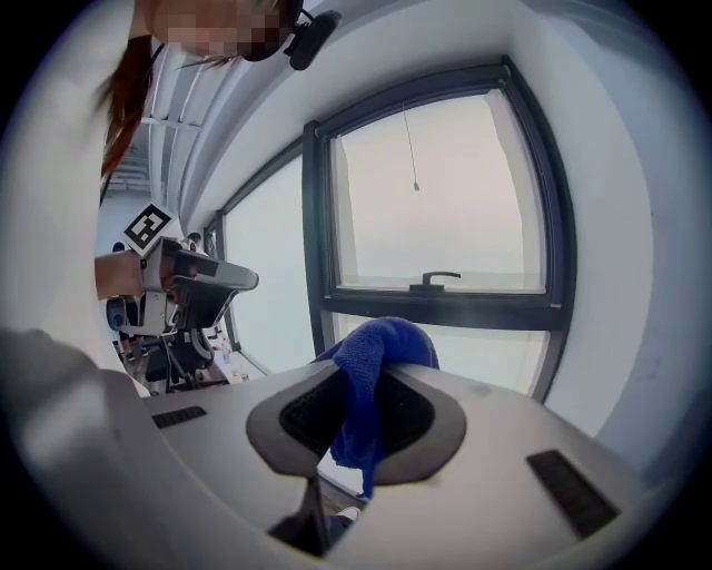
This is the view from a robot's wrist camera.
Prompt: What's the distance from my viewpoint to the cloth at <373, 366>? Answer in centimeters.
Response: around 8.4 centimeters

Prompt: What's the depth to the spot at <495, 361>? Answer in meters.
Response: around 0.443 meters

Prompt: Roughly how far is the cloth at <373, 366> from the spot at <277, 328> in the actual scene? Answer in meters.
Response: around 1.268 meters

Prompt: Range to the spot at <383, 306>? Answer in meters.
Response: around 0.599 meters

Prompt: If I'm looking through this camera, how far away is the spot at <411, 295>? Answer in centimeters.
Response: around 55.3 centimeters

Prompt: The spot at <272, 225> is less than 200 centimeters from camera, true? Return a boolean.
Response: true

